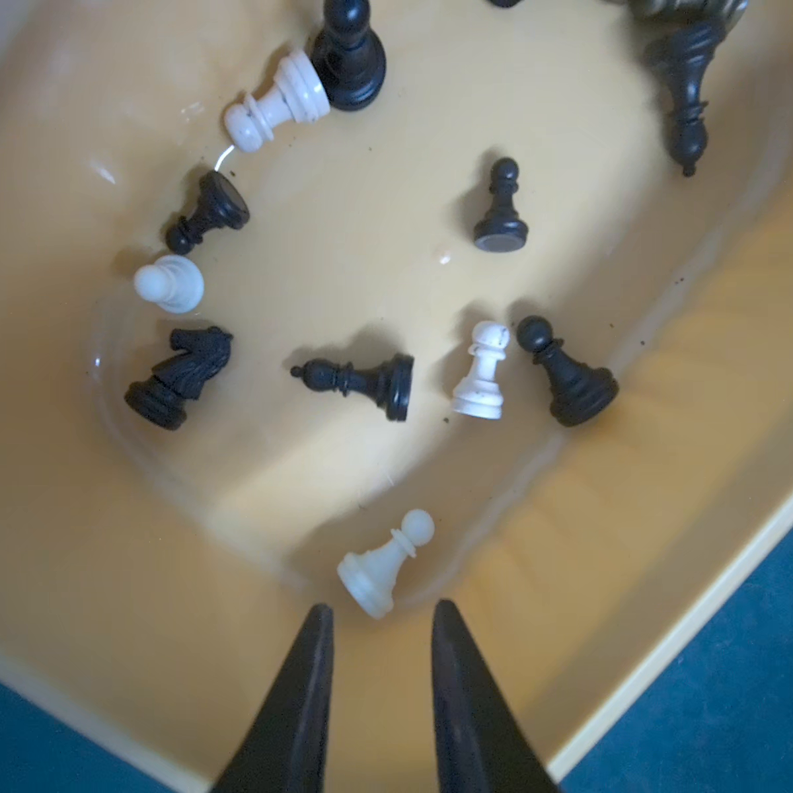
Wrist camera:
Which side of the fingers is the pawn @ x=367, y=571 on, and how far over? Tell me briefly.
0.4 cm to the left, more or less.
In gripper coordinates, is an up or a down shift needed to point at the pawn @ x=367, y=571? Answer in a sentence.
You'd move down.
